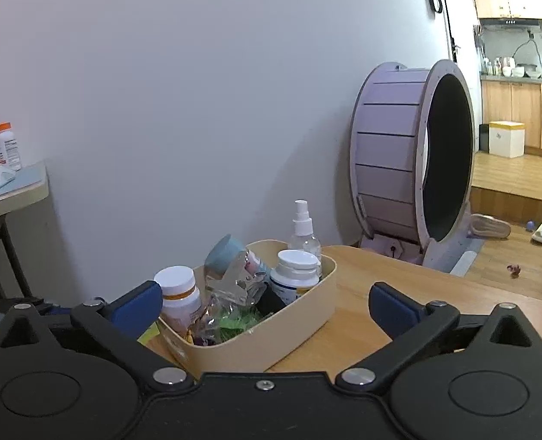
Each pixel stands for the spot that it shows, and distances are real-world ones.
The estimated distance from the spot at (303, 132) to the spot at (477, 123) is 248.8 centimeters.
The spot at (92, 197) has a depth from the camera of 72.9 centimeters.
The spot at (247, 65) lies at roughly 92.3 centimeters from the camera.
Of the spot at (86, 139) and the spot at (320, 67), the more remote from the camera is the spot at (320, 67).
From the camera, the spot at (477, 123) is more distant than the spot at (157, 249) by 171.3 centimeters.
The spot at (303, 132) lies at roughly 113.6 centimeters from the camera.
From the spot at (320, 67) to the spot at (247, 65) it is 33.6 centimeters.
